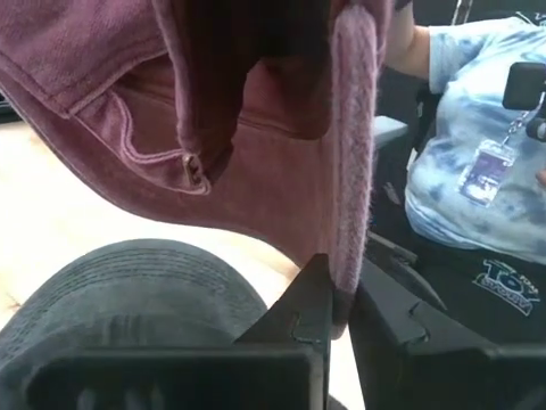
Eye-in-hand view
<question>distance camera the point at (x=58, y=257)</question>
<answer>10.5 inches.</answer>
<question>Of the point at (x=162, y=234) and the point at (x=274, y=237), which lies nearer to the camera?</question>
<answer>The point at (x=274, y=237).</answer>
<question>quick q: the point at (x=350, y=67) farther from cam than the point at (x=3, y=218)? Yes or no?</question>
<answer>No.</answer>
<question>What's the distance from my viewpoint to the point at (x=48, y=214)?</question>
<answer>12.3 inches.</answer>
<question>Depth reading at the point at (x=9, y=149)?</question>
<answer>16.1 inches.</answer>
